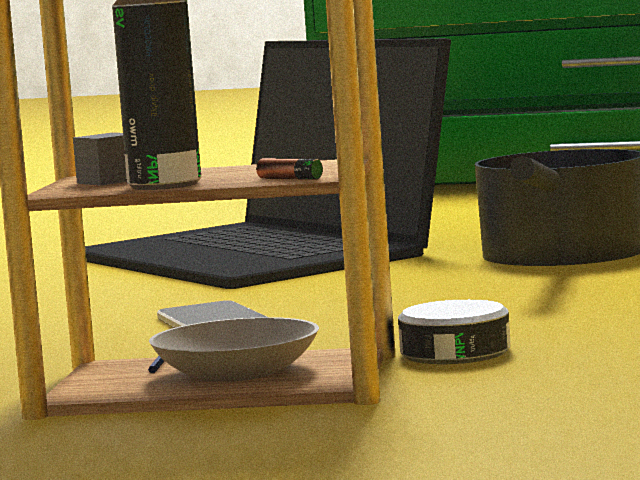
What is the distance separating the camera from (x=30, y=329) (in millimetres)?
1355

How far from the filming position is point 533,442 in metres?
1.201

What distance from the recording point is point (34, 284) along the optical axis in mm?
1355

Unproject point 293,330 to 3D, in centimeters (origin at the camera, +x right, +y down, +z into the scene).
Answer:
(-2.0, 6.9, 146.5)

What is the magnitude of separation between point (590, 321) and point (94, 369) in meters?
0.406

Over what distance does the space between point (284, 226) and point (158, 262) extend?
0.808ft

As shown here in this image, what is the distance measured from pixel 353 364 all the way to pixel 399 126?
0.731 meters

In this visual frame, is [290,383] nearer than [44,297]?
Yes

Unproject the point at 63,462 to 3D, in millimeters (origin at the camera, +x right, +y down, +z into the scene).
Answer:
(-164, 142, 1235)

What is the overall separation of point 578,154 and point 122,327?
0.565 meters

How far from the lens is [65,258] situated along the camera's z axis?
1503 mm

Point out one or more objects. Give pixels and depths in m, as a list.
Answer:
- can (157, 93): 1.341 m
- bowl (235, 338): 1.482 m

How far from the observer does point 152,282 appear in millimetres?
1944

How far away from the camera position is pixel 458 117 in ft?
8.165

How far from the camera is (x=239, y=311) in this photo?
1694 mm

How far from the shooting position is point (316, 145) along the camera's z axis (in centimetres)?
216.2

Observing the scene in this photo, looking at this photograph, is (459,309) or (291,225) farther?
(291,225)

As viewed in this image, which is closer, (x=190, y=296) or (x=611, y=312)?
(x=611, y=312)
